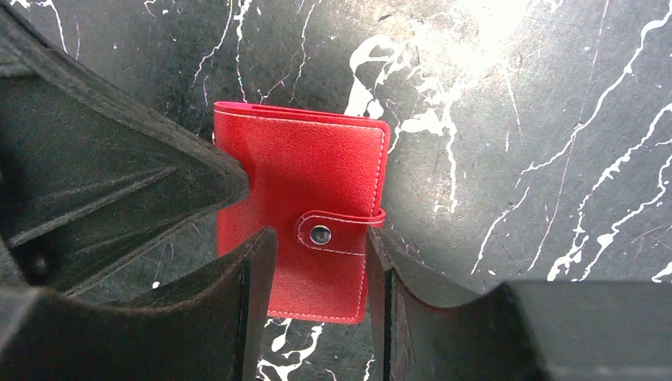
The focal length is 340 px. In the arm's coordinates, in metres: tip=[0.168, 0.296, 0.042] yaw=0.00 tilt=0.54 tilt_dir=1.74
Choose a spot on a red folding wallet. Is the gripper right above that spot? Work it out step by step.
Red folding wallet: pixel (311, 155)
Going straight down, the gripper lands at: (320, 228)
Error right in the image ≈ -0.004 m
Error up in the image ≈ 0.033 m
Image right, in the arm's axes = (cos(yaw), sin(yaw)) = (cos(0.00), sin(0.00)) = (1.000, 0.000)
Image up, in the arm's axes = (-sin(yaw), cos(yaw)) = (0.000, 1.000)
Move = error right × image right + error up × image up = -0.004 × (1.000, 0.000) + 0.033 × (0.000, 1.000) = (-0.004, 0.033) m
Goal = tip + move = (0.168, 0.296) + (-0.004, 0.033) = (0.164, 0.329) m
Length of the move = √((-0.004)² + 0.033²) = 0.033 m
Lined up (within 0.02 m)? 0.033 ≥ 0.02, so no
